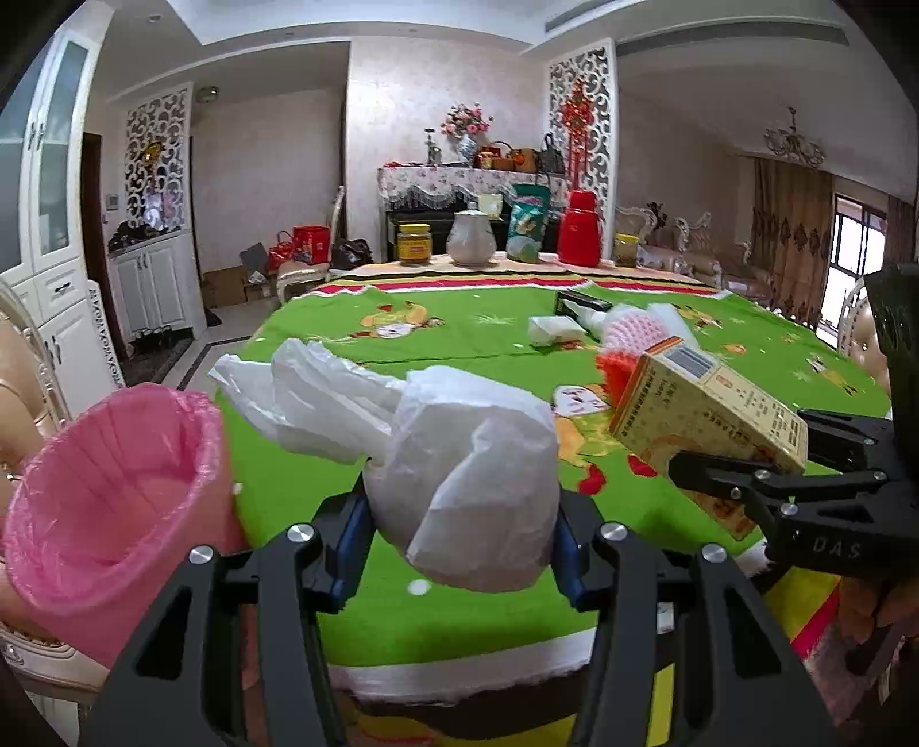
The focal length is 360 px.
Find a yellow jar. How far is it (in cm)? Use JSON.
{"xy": [413, 239], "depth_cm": 86.5}
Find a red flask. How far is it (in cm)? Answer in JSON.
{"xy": [579, 231], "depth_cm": 95.1}
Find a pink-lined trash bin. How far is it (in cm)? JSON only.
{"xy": [173, 483], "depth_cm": 20.7}
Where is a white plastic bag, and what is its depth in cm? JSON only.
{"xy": [460, 473], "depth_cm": 7.8}
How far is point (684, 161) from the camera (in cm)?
315.9
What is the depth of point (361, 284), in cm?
71.2
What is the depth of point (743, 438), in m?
0.11
